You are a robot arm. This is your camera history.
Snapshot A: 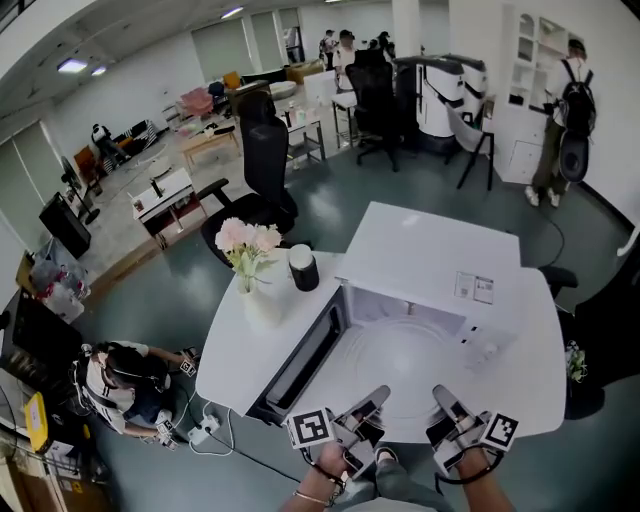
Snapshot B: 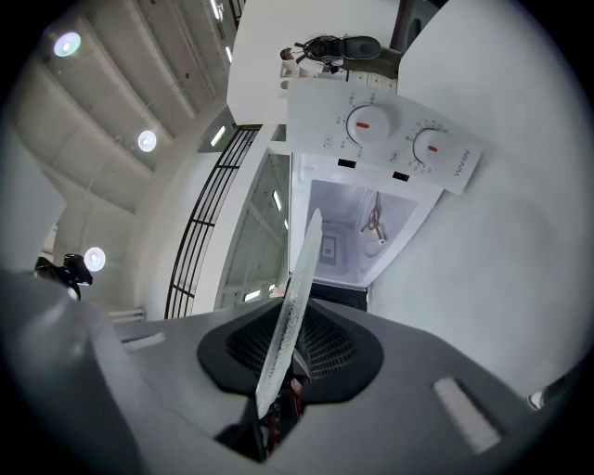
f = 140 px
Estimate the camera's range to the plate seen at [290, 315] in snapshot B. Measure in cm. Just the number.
9

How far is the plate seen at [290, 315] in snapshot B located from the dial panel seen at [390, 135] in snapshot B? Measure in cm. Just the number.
18

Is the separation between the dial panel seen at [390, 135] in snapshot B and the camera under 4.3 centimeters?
no

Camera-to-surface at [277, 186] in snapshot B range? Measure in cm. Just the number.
387

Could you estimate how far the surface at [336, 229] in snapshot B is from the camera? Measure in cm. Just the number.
53

